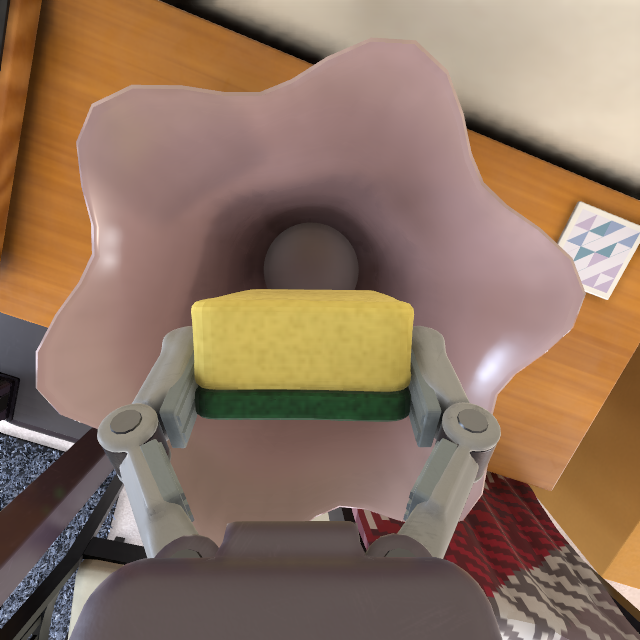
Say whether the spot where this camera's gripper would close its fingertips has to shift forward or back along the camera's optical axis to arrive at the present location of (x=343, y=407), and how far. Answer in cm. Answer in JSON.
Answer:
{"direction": "back", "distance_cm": 1.9}

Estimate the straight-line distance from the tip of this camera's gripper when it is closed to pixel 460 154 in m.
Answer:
0.124

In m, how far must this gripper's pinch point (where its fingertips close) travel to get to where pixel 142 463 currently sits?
0.055

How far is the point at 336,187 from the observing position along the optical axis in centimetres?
25.6

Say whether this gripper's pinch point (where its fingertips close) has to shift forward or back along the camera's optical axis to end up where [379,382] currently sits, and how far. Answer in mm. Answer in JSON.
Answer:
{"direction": "back", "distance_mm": 20}

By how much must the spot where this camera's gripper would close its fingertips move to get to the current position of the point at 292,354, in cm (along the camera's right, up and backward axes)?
(-0.2, 0.2, 2.0)

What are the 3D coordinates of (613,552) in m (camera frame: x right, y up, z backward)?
(0.581, -0.460, -0.754)

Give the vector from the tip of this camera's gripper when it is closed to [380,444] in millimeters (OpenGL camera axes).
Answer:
(43, -68, -123)

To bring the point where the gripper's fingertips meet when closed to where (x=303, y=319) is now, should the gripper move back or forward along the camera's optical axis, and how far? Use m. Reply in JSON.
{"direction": "back", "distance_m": 0.021}

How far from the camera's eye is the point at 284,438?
0.837 ft

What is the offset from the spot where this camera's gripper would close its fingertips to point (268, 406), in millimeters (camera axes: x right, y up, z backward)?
(-9, -12, 19)

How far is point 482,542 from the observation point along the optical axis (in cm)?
47.9

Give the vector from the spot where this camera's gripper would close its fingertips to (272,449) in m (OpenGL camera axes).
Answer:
(-0.026, -0.074, -0.129)

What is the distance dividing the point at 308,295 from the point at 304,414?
4.4cm

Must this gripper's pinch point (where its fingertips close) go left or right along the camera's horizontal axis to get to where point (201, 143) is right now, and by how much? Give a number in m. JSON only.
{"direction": "left", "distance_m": 0.053}

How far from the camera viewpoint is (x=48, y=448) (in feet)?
4.682

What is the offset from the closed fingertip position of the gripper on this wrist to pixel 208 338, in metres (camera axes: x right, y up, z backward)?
(-0.024, 0.006, 0.020)

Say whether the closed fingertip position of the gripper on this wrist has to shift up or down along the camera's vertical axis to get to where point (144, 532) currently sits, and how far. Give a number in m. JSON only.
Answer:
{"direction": "down", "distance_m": 0.030}

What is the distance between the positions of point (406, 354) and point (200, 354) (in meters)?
0.054

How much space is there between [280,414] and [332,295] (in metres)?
0.048
